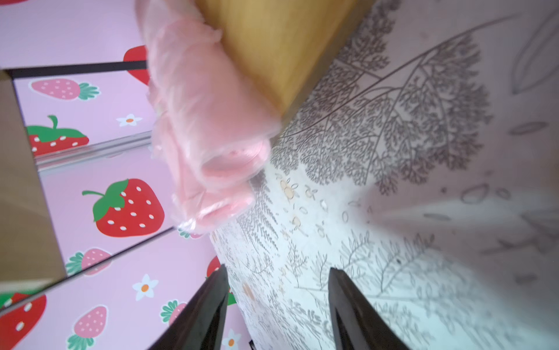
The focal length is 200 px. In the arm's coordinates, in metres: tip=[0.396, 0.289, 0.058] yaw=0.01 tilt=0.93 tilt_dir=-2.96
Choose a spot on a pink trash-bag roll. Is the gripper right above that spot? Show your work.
Pink trash-bag roll: pixel (224, 119)
Spot straight below the gripper: (345, 228)
Error right in the picture ~ -0.058 m
Error up in the picture ~ 0.058 m
Picture right, in the arm's axes = (cos(yaw), sin(yaw)) = (cos(0.01), sin(0.01)) = (1.000, 0.010)
Picture up, in the arm's axes = (-sin(yaw), cos(yaw)) = (-0.010, 1.000)
Move = error right * picture right + error up * picture up = -0.058 * (1.000, 0.010) + 0.058 * (-0.010, 1.000) = (-0.059, 0.057) m
New position = tip + move = (0.396, 0.289) + (-0.059, 0.057) = (0.337, 0.346) m
Distance to move = sqrt((-0.059)**2 + 0.057**2) = 0.082 m
Lined up (within 0.02 m)? 0.082 >= 0.02, so no
